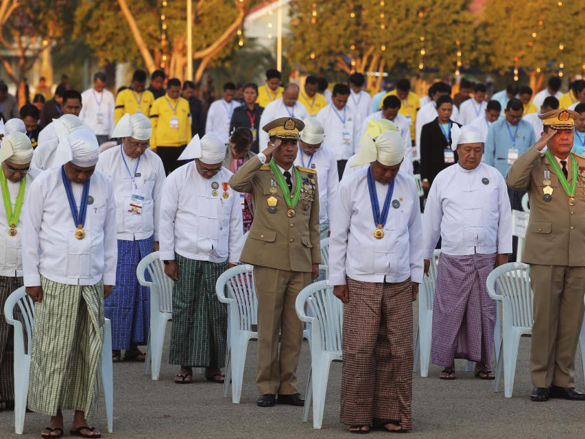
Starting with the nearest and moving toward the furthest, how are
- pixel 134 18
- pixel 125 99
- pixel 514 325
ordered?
pixel 514 325 < pixel 125 99 < pixel 134 18

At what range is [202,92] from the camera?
183 feet

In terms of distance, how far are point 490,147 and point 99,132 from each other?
28.8 ft

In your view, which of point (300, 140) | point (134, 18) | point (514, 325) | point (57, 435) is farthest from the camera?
point (134, 18)

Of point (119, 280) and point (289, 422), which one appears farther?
point (119, 280)

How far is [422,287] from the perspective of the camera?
18209mm

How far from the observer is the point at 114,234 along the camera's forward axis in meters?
14.0

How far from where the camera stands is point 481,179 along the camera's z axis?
17.4m

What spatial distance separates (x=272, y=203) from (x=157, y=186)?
11.6 feet

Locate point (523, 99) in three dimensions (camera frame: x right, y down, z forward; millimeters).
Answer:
(3634, -1882, 32388)

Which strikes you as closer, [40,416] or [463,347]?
[40,416]

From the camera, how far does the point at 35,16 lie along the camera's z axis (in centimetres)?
7412

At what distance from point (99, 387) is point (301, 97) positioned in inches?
801

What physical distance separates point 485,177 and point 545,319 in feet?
6.39

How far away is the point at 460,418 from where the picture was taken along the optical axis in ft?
48.5

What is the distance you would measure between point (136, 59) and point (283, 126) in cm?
6104

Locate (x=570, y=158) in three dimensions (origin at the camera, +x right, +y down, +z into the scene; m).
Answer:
(2.16, -0.47, 15.99)

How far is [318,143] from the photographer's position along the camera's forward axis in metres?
19.9

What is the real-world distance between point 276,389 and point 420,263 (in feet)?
6.57

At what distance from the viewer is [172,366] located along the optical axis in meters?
18.5

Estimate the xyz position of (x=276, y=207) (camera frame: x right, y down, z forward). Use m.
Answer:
(-0.12, -0.09, 15.47)

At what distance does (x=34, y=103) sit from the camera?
38052 millimetres

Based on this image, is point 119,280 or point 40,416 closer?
point 40,416
